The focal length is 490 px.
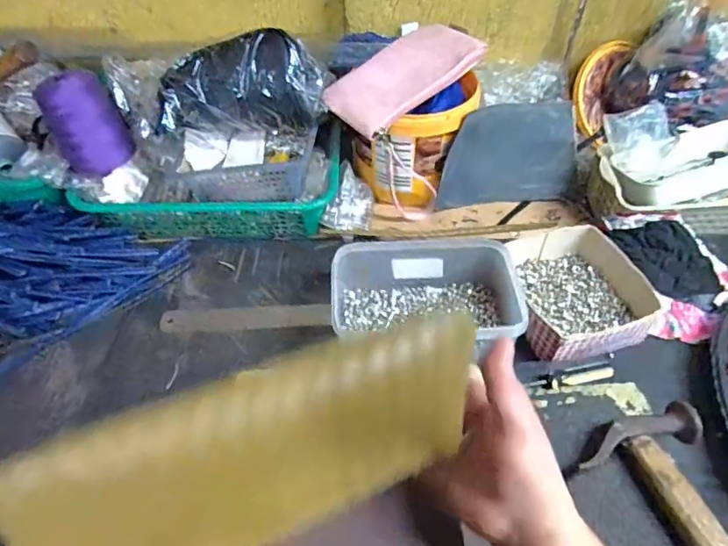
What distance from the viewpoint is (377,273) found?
56.9 centimetres

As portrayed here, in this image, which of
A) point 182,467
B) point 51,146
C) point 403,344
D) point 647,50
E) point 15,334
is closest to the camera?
point 182,467

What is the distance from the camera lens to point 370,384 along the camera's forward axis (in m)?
0.218

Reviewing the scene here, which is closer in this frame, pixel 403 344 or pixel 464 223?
pixel 403 344

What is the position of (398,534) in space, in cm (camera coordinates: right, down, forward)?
(2.3, 17.2, 32.7)

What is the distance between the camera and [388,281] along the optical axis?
577 millimetres

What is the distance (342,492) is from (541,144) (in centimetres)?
61.9

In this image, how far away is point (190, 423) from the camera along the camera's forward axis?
0.626ft

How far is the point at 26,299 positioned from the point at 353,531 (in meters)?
0.466

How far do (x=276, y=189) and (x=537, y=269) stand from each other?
0.337m

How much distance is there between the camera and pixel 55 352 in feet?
1.796

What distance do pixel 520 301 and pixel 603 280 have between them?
0.506ft

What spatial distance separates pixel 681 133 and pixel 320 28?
547 millimetres

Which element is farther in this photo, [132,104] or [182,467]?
[132,104]

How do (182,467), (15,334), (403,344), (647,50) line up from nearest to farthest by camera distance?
(182,467) < (403,344) < (15,334) < (647,50)

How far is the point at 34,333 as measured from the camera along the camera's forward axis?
1.814 feet

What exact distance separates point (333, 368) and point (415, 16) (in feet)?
2.172

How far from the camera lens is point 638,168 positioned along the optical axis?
67.6 centimetres

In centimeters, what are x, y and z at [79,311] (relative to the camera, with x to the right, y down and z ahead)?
(-32.9, 4.4, 57.2)

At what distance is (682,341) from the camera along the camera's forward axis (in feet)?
1.806

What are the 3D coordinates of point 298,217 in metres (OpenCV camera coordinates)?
(-0.087, -0.074, 0.658)

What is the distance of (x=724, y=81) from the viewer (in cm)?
68.3

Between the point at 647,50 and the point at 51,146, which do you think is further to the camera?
the point at 647,50
